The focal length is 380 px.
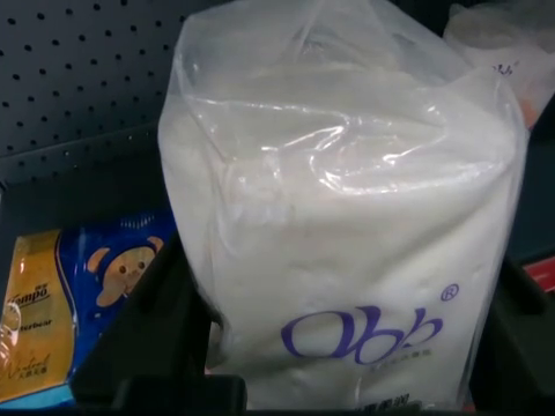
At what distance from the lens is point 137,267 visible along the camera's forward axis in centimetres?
30.2

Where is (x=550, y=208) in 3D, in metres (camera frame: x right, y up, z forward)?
(0.291, -0.001, 0.387)

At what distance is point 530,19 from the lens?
347 mm

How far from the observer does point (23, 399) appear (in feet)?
0.82

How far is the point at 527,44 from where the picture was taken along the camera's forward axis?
0.33m

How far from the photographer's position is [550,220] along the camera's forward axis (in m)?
0.38

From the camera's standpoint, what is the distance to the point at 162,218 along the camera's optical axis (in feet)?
1.09

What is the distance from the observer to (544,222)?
14.82 inches

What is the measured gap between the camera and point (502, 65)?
1.122ft

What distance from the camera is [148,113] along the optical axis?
0.39m
